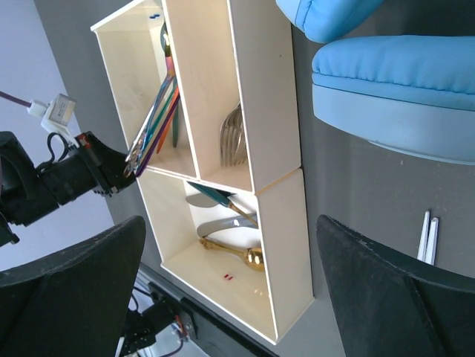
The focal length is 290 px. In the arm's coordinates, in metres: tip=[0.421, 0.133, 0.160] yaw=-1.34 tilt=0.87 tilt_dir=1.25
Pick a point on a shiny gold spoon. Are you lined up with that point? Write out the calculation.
Shiny gold spoon: at (251, 256)
Going straight down, the gripper lands at: (354, 152)
Error right in the image ≈ -0.099 m
Error up in the image ≈ -0.163 m
Image right, in the arm's axes = (cos(yaw), sin(yaw)) = (cos(-1.34), sin(-1.34)) = (0.229, -0.973)
Image up, in the arm's axes = (-sin(yaw), cos(yaw)) = (0.973, 0.229)
Move = error right * image right + error up * image up = -0.099 * (0.229, -0.973) + (-0.163) * (0.973, 0.229) = (-0.181, 0.059) m
Target = tip + move = (0.421, 0.133) + (-0.181, 0.059) = (0.240, 0.192) m
Length of the move = sqrt((-0.181)^2 + 0.059^2) = 0.190 m
Lined up (within 0.02 m)? 0.190 >= 0.02, so no
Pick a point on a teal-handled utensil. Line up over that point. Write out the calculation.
Teal-handled utensil: at (221, 200)
Going straight down, the gripper lands at: (354, 152)
Error right in the image ≈ -0.148 m
Error up in the image ≈ -0.101 m
Image right, in the arm's axes = (cos(yaw), sin(yaw)) = (cos(-1.34), sin(-1.34)) = (0.229, -0.973)
Image up, in the arm's axes = (-sin(yaw), cos(yaw)) = (0.973, 0.229)
Move = error right * image right + error up * image up = -0.148 * (0.229, -0.973) + (-0.101) * (0.973, 0.229) = (-0.132, 0.121) m
Target = tip + move = (0.421, 0.133) + (-0.132, 0.121) = (0.289, 0.254) m
Length of the move = sqrt((-0.132)^2 + 0.121^2) = 0.179 m
Lined up before moving (within 0.02 m)? 0.179 >= 0.02, so no
